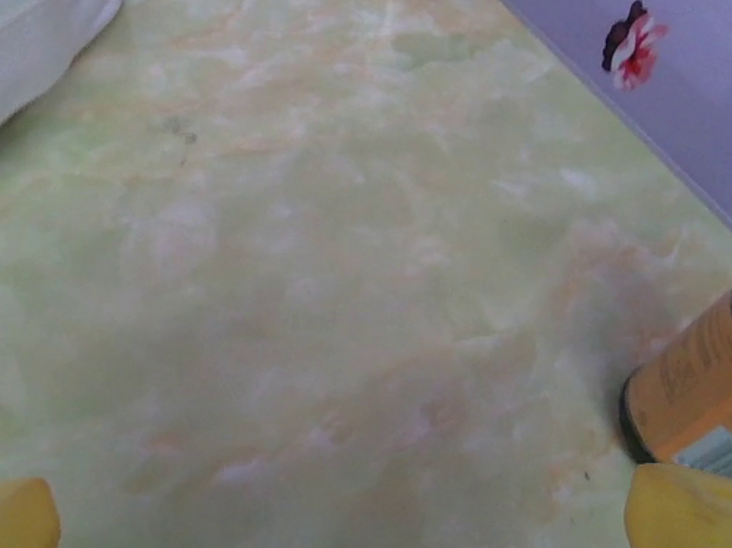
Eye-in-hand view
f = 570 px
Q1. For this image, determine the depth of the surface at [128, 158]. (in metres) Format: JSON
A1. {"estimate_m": 0.215}

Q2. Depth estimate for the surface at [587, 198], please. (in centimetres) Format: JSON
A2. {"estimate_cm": 23.4}

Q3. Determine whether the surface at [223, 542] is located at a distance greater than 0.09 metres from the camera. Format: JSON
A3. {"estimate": true}

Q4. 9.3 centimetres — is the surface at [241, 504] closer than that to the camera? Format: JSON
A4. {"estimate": false}

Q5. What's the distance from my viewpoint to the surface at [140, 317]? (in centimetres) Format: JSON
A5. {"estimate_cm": 17.8}

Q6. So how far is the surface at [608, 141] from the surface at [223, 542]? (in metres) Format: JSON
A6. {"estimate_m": 0.221}

